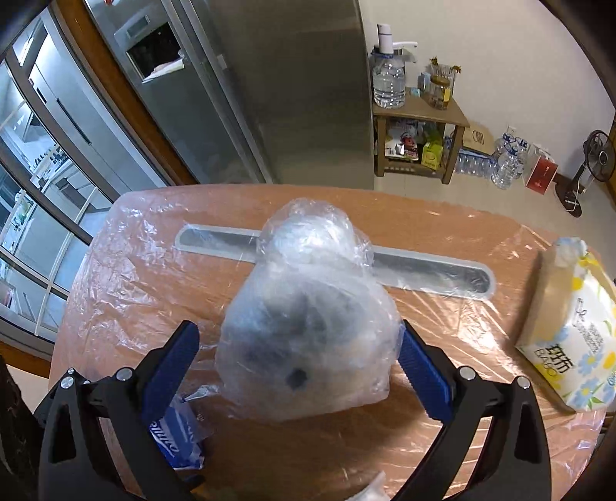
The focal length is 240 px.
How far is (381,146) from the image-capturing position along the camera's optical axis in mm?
1095

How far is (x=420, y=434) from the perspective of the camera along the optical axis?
0.314ft

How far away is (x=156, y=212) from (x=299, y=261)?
8.75 inches

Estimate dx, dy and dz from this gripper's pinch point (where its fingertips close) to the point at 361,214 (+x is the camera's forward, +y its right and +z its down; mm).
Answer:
(44, 47, -71)

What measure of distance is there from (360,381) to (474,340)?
3.32 inches

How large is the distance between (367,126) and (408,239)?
2.294 ft

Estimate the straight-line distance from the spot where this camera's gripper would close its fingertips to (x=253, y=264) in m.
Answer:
0.066

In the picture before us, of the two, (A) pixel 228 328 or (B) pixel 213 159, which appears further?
(B) pixel 213 159

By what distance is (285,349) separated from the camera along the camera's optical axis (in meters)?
0.098

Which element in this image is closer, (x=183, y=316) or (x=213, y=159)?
(x=183, y=316)

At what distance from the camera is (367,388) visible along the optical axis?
3.85 inches

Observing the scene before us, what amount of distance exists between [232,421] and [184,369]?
67mm

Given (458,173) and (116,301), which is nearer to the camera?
(116,301)

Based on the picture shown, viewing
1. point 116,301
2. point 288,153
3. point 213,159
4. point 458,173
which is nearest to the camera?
point 116,301

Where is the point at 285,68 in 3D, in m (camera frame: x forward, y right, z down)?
(0.534, -0.035, -0.570)

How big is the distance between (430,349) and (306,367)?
0.054 metres

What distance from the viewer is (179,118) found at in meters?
0.756

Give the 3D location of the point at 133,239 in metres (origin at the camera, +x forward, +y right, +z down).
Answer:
(0.231, -0.195, -0.025)

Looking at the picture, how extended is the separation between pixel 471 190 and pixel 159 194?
59.18 inches

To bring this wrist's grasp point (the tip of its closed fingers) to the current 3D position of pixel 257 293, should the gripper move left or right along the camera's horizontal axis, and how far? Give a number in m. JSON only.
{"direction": "left", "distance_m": 0.019}

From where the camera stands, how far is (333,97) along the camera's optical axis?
1.991ft

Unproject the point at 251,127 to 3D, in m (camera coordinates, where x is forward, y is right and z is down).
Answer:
(0.764, -0.168, -0.486)

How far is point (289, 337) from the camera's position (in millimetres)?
98

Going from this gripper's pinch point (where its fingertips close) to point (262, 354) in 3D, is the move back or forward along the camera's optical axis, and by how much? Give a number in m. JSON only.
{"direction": "back", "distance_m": 0.028}

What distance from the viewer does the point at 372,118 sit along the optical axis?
0.649 meters

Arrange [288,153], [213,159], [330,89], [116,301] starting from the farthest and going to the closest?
[213,159]
[288,153]
[330,89]
[116,301]

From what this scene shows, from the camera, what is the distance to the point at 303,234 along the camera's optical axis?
110mm
